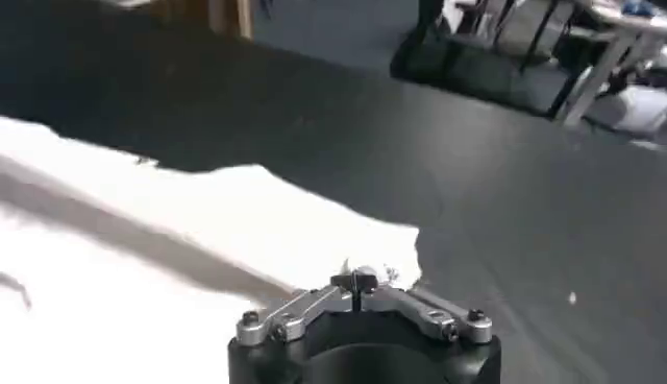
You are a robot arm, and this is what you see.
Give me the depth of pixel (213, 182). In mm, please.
around 325 mm

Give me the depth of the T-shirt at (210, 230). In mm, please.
around 280 mm

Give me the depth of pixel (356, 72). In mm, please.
around 569 mm

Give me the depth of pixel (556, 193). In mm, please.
around 389 mm

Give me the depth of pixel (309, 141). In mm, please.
around 407 mm

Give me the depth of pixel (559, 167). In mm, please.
around 429 mm

